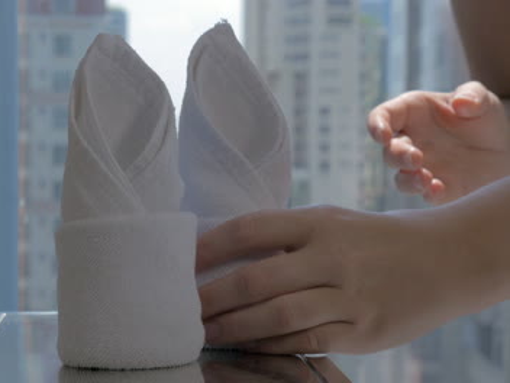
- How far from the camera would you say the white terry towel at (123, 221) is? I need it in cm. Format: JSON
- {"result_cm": 63.0}
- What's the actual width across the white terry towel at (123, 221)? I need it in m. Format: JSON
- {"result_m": 0.074}
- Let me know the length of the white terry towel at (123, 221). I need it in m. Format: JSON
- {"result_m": 0.175}
